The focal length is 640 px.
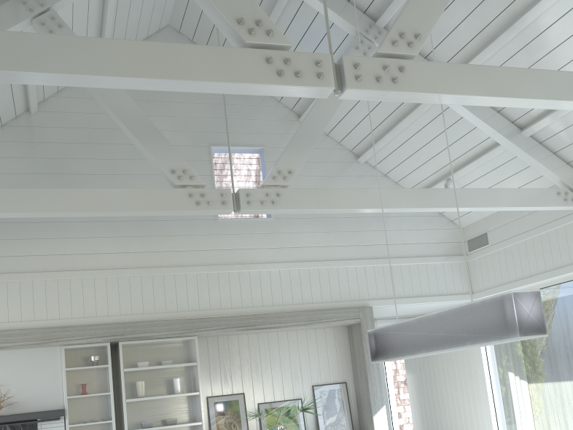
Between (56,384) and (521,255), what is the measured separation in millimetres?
5873

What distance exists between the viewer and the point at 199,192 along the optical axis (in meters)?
5.77

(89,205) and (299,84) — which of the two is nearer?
(299,84)

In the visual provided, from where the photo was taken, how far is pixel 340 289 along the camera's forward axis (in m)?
8.47

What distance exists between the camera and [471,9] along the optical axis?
6.30 metres

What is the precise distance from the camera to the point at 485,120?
7.06m

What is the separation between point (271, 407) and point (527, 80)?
5.34 m

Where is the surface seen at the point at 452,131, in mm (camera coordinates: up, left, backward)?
(969, -1954, -7795)

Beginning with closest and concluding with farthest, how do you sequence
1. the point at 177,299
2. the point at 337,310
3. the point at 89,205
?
1. the point at 89,205
2. the point at 177,299
3. the point at 337,310

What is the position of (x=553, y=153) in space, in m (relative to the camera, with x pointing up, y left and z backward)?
(0.67, -2.95, -7.30)

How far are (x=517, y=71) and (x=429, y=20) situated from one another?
2.16 ft

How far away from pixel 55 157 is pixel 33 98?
0.70m

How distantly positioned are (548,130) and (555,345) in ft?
8.47

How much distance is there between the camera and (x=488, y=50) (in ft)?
21.3

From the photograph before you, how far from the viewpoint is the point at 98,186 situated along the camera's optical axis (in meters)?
7.82

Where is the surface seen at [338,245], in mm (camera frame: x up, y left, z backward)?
(-420, -699, -8657)

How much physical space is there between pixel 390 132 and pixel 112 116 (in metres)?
3.75

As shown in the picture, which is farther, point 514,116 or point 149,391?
point 149,391

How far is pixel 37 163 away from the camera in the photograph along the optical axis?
767 cm

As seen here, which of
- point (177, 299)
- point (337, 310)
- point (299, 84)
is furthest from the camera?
point (337, 310)

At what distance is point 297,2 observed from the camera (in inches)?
288

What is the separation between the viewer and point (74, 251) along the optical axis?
24.6 ft
